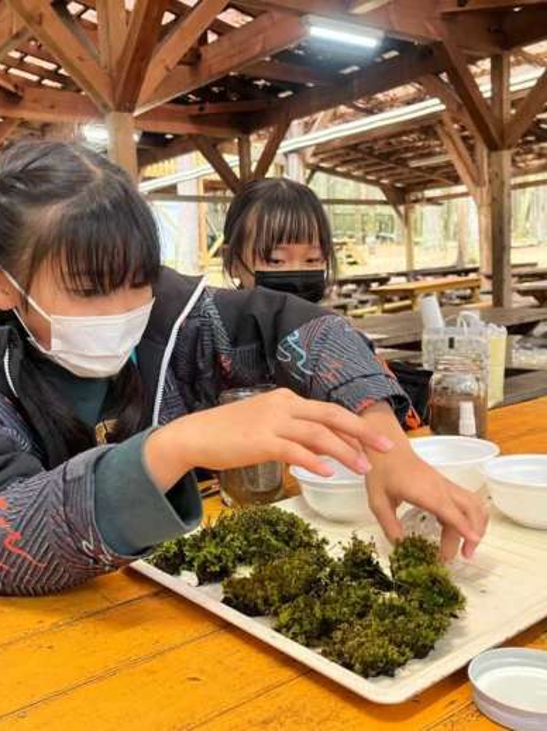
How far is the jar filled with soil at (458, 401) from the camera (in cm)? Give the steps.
Edges: (458, 354), (458, 435)
Physical span ~ 17.4 cm
Apparent span = 435 - 354 = 81 px
Focal length ~ 700 px
Depth = focal length * physical span / apparent span = 700 * 17.4 / 81 = 150.4 cm
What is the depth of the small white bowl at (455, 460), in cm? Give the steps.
Edges: (411, 440), (486, 468)
Physical span ~ 13.4 cm
Apparent span = sqrt((486 - 411)**2 + (468 - 440)**2) = 80 px
Depth = focal length * physical span / apparent span = 700 * 13.4 / 80 = 117.2 cm
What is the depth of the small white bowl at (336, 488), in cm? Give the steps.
Edges: (289, 469), (372, 518)
Physical span ~ 14.6 cm
Apparent span = sqrt((372 - 289)**2 + (518 - 469)**2) = 96 px
Depth = focal length * physical span / apparent span = 700 * 14.6 / 96 = 106.5 cm
